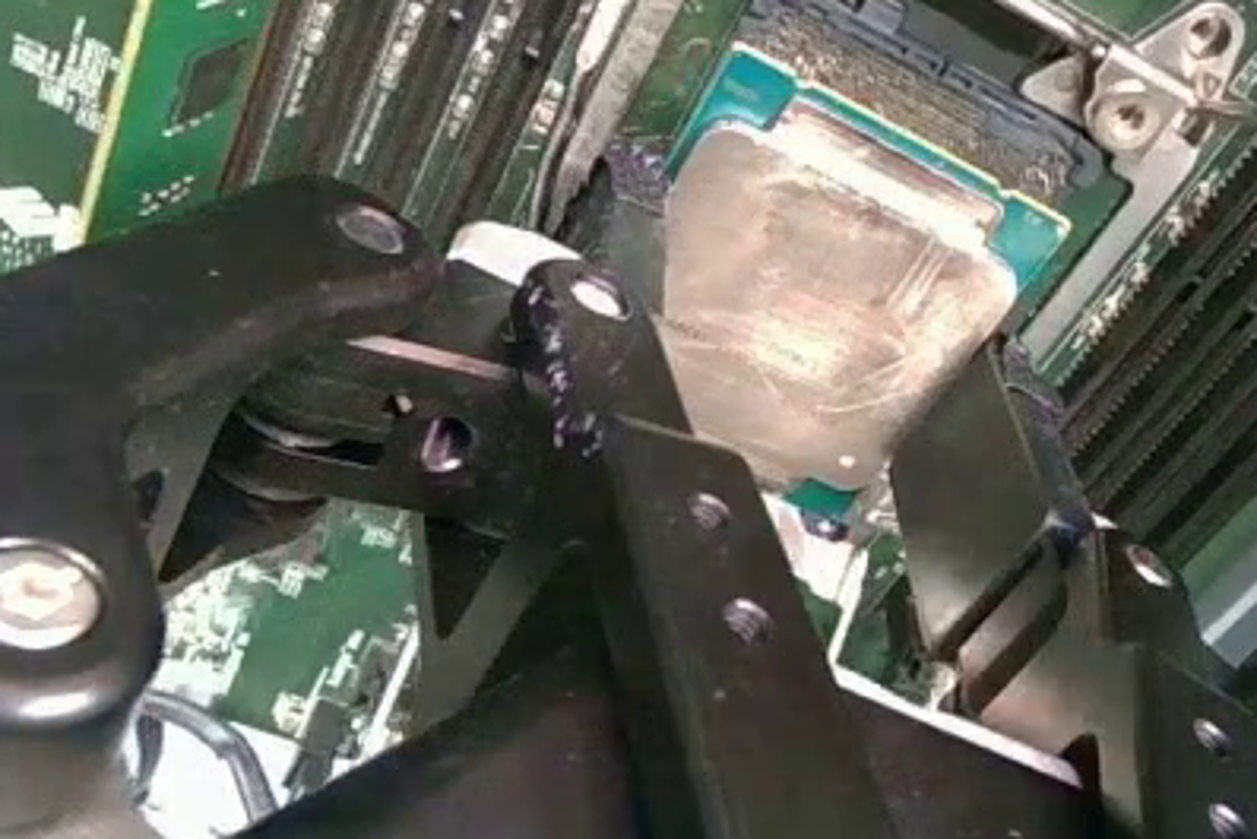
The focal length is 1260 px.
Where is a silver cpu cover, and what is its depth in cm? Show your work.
Pixel: (837, 280)
Endpoints: (670, 228), (947, 376)
Size in pixels = sqrt((947 - 670)**2 + (376 - 228)**2) = 314 px
Actual size ~ 3.8 cm
Depth = focal length * actual size / size in pixels = 1260 * 3.8 / 314 = 15.2 cm
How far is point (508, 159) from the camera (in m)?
0.17
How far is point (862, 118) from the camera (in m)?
0.14
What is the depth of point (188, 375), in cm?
8.1
